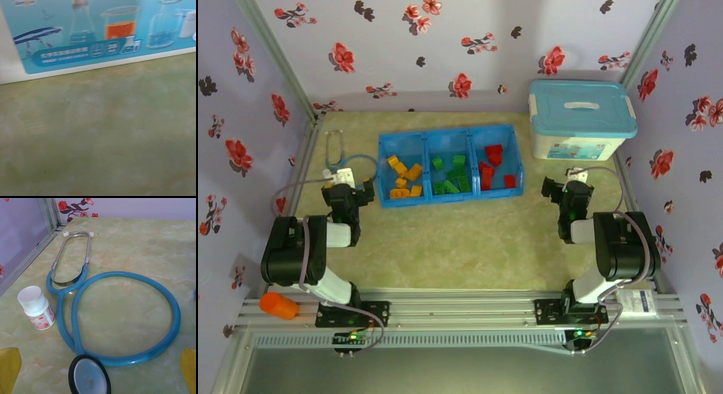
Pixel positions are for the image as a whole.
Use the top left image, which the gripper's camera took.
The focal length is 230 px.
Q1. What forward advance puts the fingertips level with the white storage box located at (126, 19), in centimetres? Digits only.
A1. 12.4

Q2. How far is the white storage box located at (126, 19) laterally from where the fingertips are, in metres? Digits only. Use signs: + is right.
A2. 0.026

